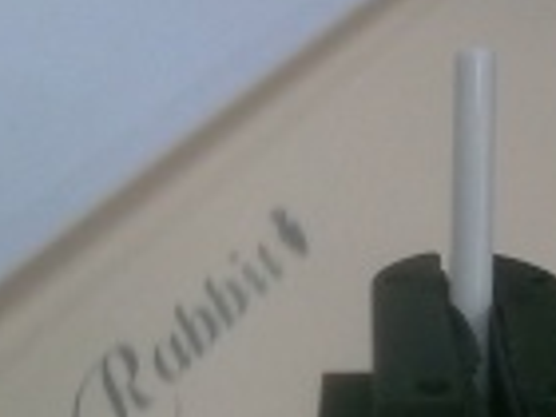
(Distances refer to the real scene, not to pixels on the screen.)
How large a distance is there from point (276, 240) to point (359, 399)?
0.202 m

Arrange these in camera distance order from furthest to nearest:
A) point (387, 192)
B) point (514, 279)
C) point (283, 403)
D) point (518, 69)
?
point (518, 69), point (387, 192), point (283, 403), point (514, 279)

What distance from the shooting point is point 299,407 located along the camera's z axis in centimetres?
24.8

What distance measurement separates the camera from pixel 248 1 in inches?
14.44

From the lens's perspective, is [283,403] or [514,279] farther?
[283,403]

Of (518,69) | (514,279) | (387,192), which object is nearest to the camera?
(514,279)

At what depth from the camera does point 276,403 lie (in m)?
0.249

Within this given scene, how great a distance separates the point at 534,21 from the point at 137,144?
18.2 cm

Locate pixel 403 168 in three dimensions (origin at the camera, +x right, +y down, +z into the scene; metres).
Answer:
(0.046, -0.014, 0.312)

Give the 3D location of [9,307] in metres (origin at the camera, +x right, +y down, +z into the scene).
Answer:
(-0.077, 0.029, 0.260)

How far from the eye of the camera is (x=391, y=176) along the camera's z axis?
30.9 centimetres

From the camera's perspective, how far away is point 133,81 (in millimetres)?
331

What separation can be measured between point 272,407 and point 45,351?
6.7cm

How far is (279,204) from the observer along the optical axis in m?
0.295

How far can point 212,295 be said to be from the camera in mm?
270

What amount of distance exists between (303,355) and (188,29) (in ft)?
0.499

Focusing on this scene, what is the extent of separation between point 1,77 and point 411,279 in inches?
9.88

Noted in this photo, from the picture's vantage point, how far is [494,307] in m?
0.097

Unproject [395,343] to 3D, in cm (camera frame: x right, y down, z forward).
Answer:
(1.2, 1.4, 8.8)

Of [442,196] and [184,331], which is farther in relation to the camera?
[442,196]

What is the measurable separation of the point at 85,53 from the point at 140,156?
0.056 metres

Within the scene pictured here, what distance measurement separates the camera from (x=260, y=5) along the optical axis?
14.38 inches
